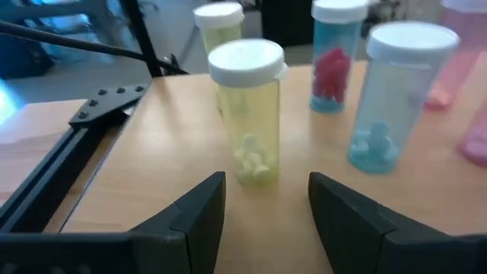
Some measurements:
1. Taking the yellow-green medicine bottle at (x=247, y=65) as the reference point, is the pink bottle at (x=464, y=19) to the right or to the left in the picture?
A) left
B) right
B
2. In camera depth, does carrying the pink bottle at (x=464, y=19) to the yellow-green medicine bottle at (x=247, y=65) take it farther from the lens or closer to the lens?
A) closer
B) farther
A
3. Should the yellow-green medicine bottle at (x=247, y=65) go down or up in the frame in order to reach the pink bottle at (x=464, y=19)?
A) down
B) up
B
